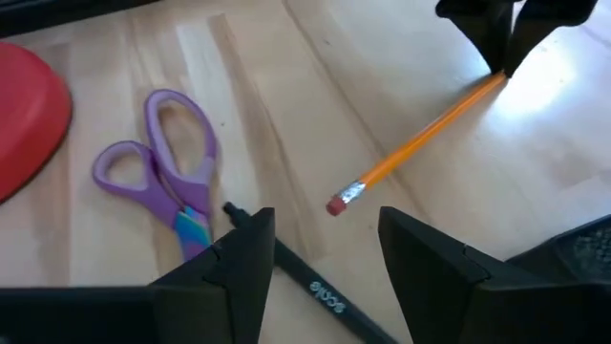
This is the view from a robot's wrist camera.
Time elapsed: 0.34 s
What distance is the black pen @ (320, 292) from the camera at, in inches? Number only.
5.6
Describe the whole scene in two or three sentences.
Several items lie on a light wood-grain surface, including purple-handled scissors, an orange pencil with a pink eraser, and a slim black item with white lettering. A rounded red object is partly visible at the left edge, and a dark object sits at the lower right. Black gripper fingers reach in from the bottom, and another black gripper at the top right is at the far end of the pencil.
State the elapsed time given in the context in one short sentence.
The elapsed time is 0.34 s.
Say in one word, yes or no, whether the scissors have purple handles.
Yes
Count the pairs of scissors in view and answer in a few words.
One pair
